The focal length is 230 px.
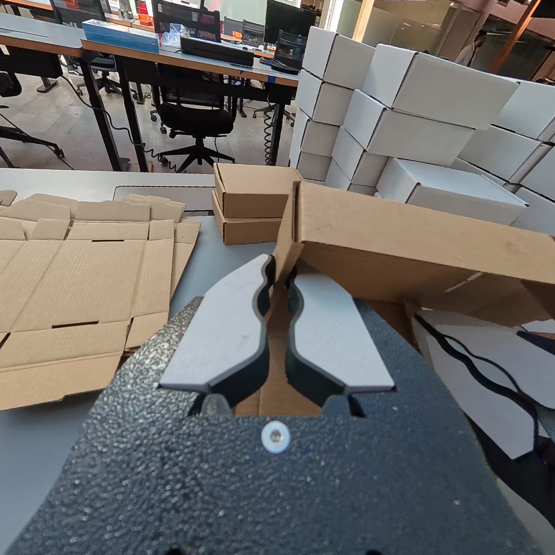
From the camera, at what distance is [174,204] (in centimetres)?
41.6

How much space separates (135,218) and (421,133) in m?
0.450

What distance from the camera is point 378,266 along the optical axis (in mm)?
164

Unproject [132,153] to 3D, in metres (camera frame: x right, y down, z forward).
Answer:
(-1.340, -1.145, 2.147)

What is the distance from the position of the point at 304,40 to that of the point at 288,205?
4.216 m

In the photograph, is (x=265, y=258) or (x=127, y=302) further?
(x=127, y=302)

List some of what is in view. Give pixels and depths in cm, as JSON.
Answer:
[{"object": "box", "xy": [420, 240], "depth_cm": 10.4}, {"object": "grey tabletop", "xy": [204, 261], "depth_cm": 35.9}, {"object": "black office chair", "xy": [195, 120], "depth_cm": 166.5}]

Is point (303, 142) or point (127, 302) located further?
point (303, 142)

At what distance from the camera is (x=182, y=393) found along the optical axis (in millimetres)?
61

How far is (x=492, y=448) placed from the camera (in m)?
0.140

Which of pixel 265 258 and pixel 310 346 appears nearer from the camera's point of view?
pixel 310 346

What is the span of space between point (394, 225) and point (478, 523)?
94 millimetres

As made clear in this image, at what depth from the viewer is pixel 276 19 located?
317.0cm

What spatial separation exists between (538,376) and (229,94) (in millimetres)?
1794

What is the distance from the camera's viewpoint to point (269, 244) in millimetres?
415

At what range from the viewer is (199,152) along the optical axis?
1.903 meters

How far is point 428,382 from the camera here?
64 mm

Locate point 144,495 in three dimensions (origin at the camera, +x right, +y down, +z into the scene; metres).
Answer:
(-0.024, 0.039, 0.041)
